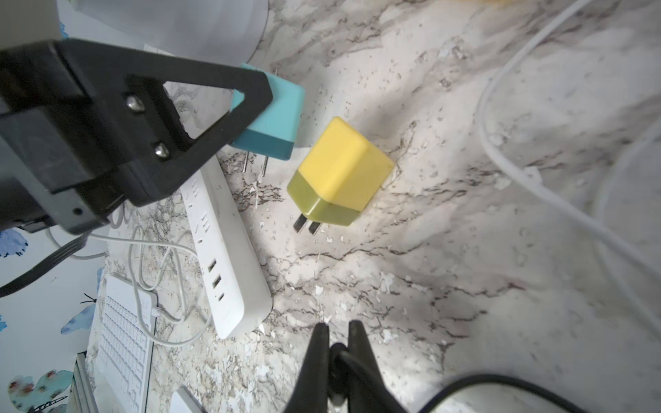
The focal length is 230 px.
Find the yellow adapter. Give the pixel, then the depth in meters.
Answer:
[340, 161], 0.105 meters

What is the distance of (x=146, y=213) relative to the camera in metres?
0.375

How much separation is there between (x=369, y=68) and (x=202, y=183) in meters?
0.171

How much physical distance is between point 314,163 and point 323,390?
0.274 ft

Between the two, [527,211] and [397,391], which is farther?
[397,391]

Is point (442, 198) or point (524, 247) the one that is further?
point (442, 198)

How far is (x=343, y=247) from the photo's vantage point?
0.145 meters

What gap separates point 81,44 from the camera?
0.275 feet

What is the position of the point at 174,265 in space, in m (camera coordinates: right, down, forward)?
(-0.197, 0.070, 0.288)

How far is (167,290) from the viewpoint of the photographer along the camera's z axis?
0.955ft

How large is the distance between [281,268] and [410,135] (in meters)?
0.125

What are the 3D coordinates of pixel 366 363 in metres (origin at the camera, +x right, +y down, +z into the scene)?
(0.011, 0.045, 0.071)

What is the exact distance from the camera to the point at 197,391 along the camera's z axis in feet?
0.733

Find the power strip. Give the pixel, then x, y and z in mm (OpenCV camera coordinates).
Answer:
(223,232), at (-88, 21, 188)

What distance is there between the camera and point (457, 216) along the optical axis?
0.110 metres

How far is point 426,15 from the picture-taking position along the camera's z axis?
132 mm

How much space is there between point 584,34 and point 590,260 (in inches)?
3.23

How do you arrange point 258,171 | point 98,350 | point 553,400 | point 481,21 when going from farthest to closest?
point 98,350 → point 258,171 → point 481,21 → point 553,400

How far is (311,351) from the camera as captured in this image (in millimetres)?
77
